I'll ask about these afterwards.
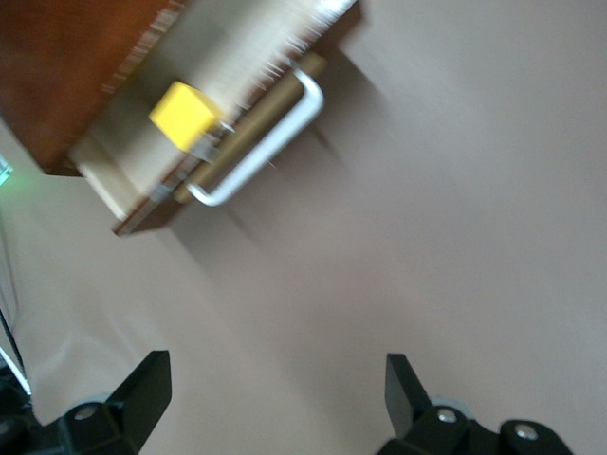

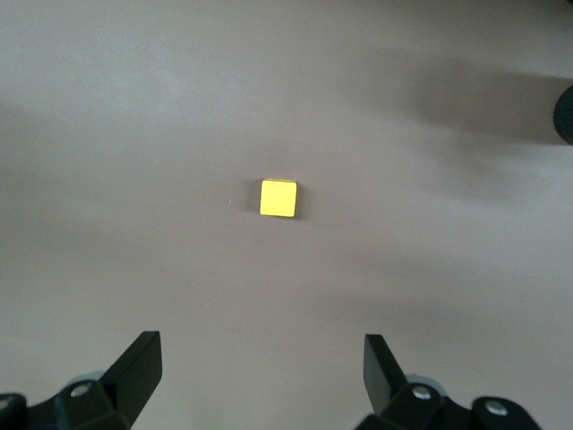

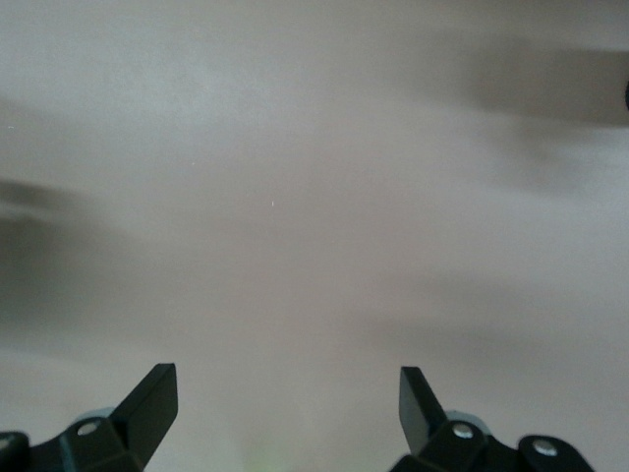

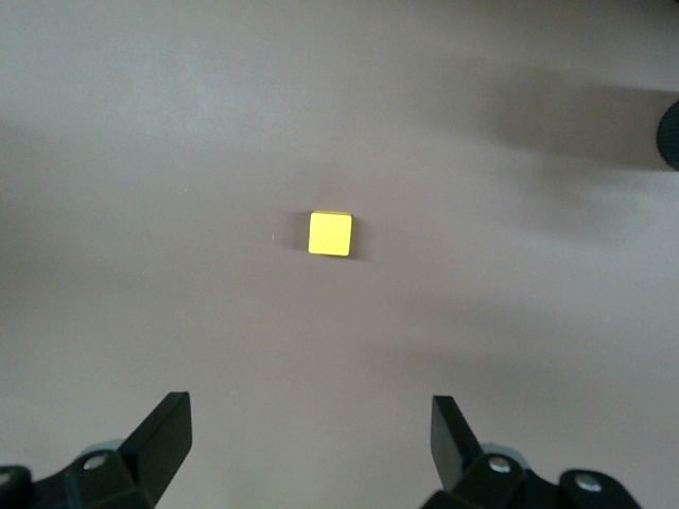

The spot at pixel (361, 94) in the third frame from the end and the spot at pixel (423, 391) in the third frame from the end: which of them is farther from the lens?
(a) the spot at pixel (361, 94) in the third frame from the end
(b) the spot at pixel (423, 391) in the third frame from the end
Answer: a
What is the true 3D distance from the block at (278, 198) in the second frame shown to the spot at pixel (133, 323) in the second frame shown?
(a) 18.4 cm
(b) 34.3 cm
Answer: b
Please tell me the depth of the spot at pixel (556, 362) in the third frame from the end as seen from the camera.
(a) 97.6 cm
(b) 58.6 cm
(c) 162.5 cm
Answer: b
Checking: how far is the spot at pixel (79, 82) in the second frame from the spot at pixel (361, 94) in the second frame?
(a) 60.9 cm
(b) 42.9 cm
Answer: b
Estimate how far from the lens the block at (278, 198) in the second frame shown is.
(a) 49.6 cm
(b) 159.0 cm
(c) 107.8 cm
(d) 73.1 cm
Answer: a
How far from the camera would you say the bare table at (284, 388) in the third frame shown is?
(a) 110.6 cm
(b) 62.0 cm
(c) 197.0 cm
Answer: b
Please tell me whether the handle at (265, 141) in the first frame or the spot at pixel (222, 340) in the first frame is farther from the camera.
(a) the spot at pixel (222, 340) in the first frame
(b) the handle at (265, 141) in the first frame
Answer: a
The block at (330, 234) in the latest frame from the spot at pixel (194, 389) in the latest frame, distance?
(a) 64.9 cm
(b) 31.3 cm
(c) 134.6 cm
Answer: b
